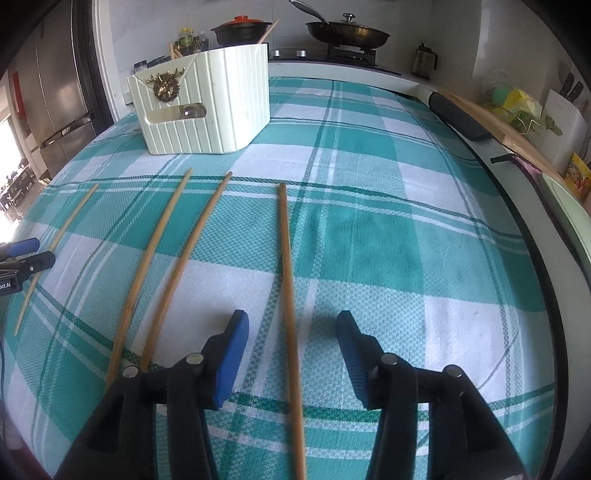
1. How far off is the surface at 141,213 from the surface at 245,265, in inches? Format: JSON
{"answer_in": 5.1}
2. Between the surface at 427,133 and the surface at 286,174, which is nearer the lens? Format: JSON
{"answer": "surface at 286,174"}
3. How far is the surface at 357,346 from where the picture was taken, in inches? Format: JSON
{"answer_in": 3.3}
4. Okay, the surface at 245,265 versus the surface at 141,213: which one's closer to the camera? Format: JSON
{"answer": "surface at 245,265"}
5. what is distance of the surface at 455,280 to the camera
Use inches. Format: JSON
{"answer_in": 5.4}
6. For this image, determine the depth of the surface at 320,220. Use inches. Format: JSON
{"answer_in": 6.7}
